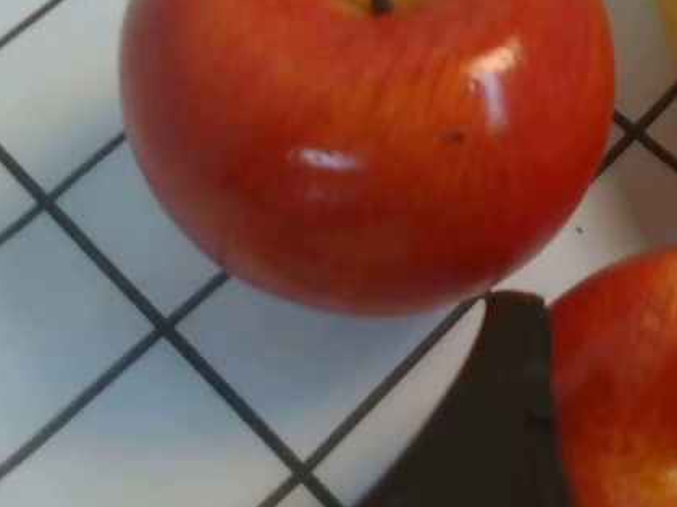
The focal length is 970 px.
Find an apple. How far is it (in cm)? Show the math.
Position in the image: (367, 52)
Edges: (120, 72), (613, 72)
Span in pixels = 613 - 120 = 493 px
Physical span ≈ 7.6 cm
Depth = focal length × physical span / span in pixels = 970 × 7.6 / 493 = 15.0 cm
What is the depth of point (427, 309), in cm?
15.8
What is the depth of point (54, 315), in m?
0.20
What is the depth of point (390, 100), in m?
0.13
